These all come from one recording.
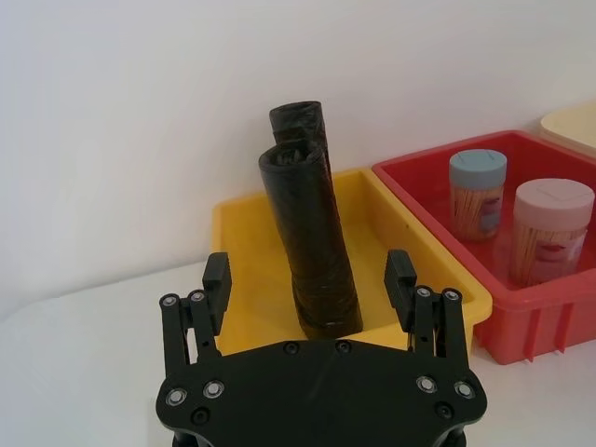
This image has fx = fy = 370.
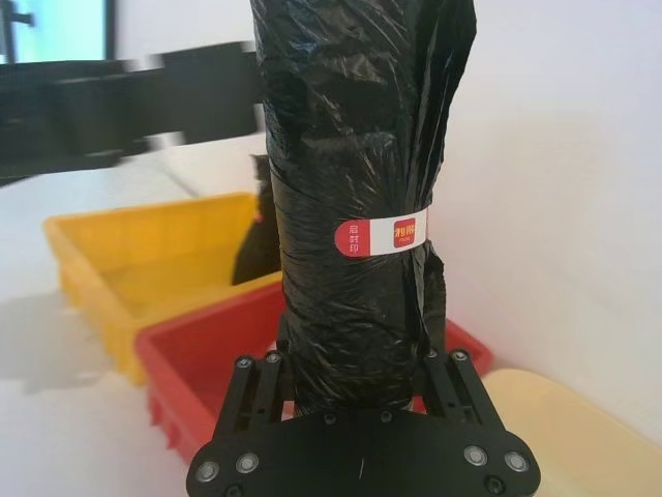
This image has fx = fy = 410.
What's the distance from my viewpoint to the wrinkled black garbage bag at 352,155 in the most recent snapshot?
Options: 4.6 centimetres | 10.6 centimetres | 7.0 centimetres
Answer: 10.6 centimetres
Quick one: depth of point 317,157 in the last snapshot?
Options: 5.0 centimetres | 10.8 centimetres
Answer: 10.8 centimetres
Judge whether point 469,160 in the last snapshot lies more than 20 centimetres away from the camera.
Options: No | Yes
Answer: Yes
